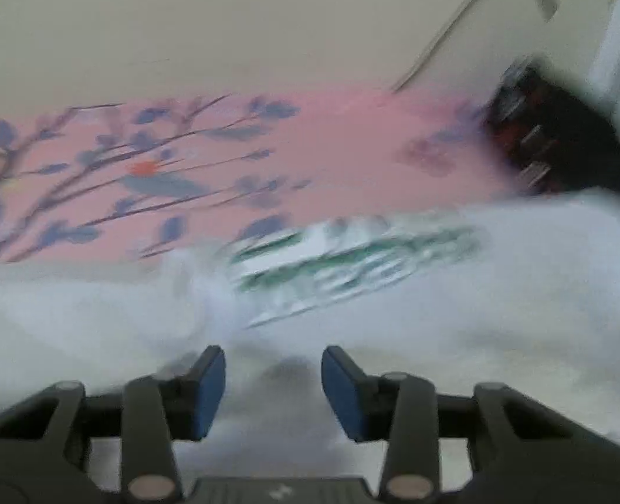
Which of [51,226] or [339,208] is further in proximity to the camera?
[339,208]

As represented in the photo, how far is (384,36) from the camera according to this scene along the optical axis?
42.4 cm

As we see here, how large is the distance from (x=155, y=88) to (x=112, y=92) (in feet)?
0.138

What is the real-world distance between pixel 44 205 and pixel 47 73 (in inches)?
6.65

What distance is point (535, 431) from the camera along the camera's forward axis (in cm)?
7.7

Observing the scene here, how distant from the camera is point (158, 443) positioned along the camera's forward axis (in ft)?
0.223

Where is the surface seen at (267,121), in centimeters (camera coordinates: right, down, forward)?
(-3.9, -12.5, 40.4)

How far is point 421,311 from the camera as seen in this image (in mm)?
181

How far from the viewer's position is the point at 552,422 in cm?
7.6

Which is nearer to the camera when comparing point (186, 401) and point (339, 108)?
point (186, 401)

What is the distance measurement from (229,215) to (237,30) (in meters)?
0.214

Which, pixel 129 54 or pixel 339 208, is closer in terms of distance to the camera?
pixel 339 208

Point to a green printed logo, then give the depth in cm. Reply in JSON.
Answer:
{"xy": [351, 256], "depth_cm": 19.0}

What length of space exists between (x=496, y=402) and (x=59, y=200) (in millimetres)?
273

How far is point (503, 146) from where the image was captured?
0.432 metres

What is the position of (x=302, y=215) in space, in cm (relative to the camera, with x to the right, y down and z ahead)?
(-0.5, -2.4, 27.9)

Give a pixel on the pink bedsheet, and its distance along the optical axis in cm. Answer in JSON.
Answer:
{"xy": [328, 133], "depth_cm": 40.0}

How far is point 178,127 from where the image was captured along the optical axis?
36.7 cm

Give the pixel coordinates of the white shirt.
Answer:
[81, 321]

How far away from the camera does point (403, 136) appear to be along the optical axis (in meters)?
0.427
